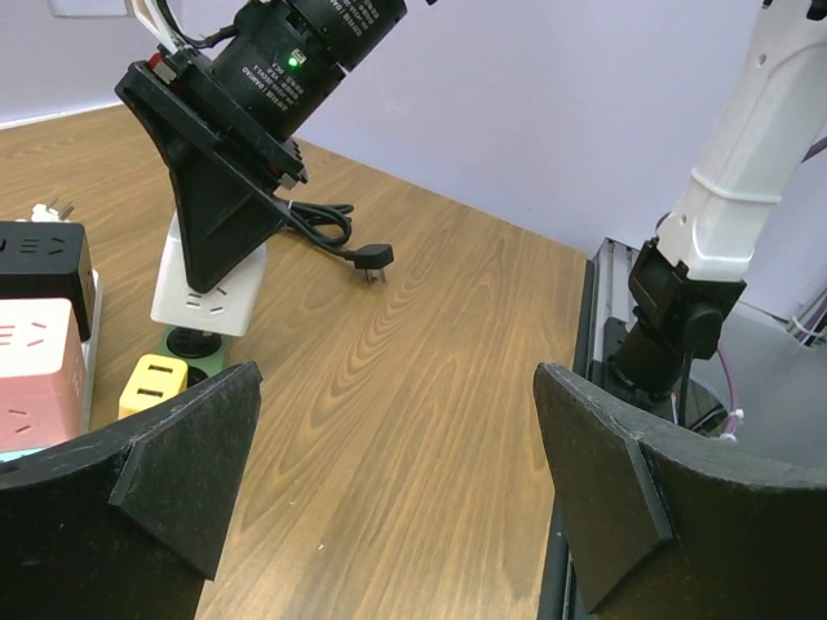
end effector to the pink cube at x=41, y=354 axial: 0.064 m
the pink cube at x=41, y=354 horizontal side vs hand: left
